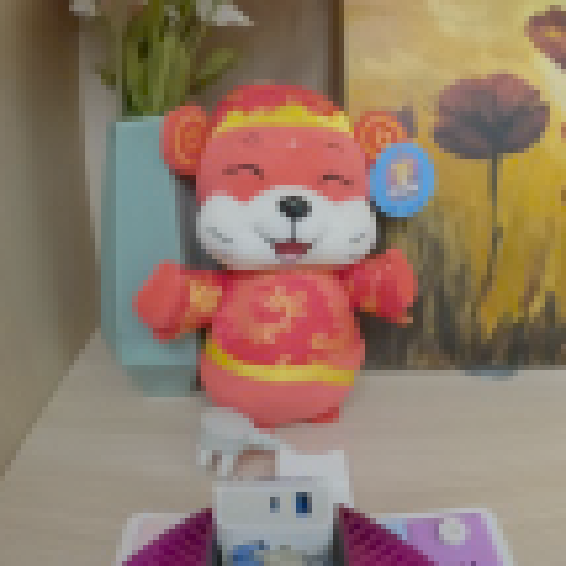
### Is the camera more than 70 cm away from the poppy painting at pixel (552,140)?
No

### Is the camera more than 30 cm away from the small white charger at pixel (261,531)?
No

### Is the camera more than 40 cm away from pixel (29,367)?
No

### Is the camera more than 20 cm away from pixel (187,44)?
Yes

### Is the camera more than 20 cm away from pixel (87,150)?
Yes

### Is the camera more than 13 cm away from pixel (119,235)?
Yes

